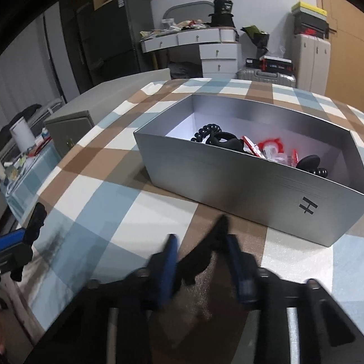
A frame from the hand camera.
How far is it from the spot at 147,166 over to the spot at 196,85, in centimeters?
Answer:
Estimated: 38.8 cm.
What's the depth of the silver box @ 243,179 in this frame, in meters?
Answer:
Around 0.105 m.
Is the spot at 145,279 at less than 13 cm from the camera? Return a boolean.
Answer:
true
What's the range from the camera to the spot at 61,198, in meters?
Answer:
It's about 0.200 m away.
